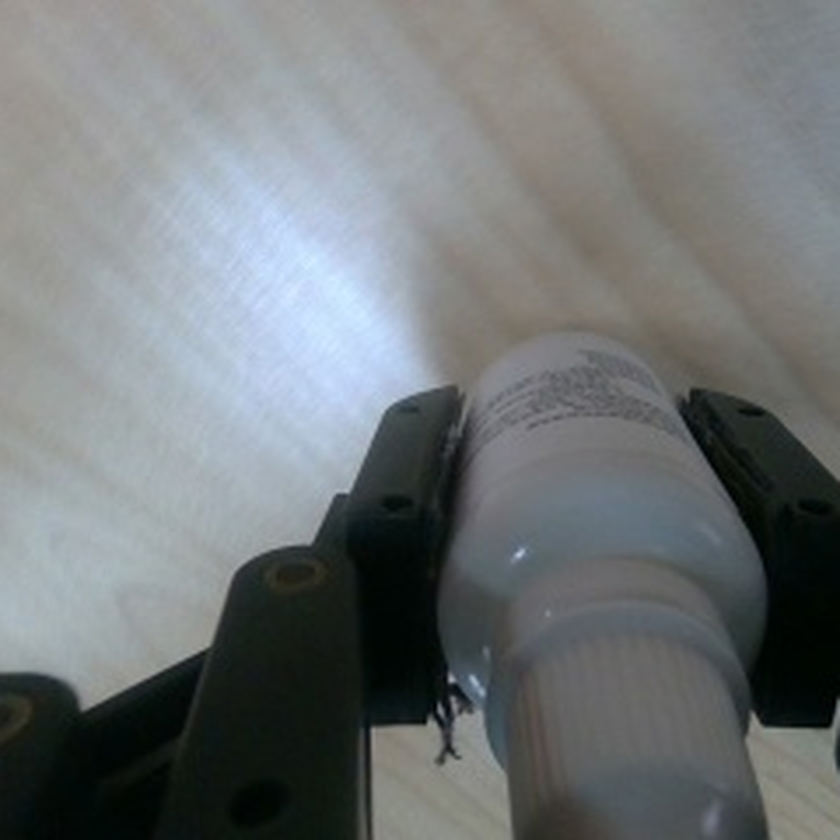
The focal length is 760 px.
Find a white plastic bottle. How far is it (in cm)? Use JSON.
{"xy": [603, 579], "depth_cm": 6.5}
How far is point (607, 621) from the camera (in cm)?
6.1
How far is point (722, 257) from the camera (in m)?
0.112
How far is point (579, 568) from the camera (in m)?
0.067
